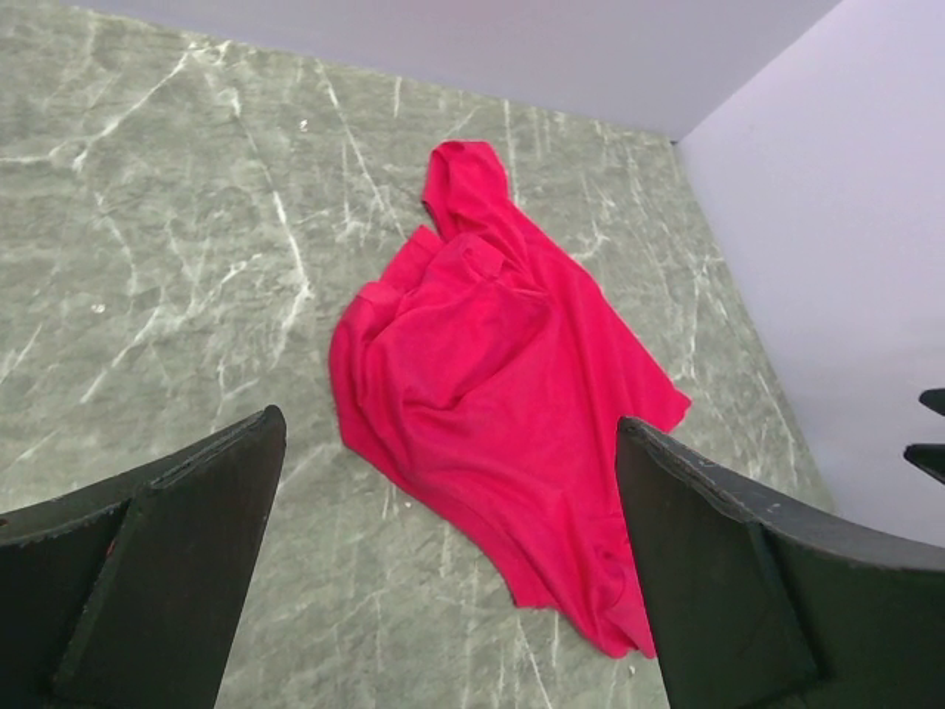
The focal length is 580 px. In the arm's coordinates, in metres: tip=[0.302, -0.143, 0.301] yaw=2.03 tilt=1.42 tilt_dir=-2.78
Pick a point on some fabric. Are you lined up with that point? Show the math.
Fabric: at (488, 368)
Spot straight below the gripper: (232, 572)
Offset right in the image ≈ 0.173 m
Offset up in the image ≈ 0.182 m
Image right, in the arm's axes = (cos(yaw), sin(yaw)) = (cos(2.03), sin(2.03)) = (-0.443, 0.896)
Image up, in the arm's axes = (-sin(yaw), cos(yaw)) = (-0.896, -0.443)
Move = offset right × image right + offset up × image up = 0.173 × (-0.443, 0.896) + 0.182 × (-0.896, -0.443) = (-0.240, 0.074) m
Goal = tip + move = (0.302, -0.143) + (-0.240, 0.074) = (0.062, -0.069) m
Distance to move = √((-0.240)² + 0.074²) = 0.251 m
Lined up (within 0.02 m)? 0.251 ≥ 0.02, so no
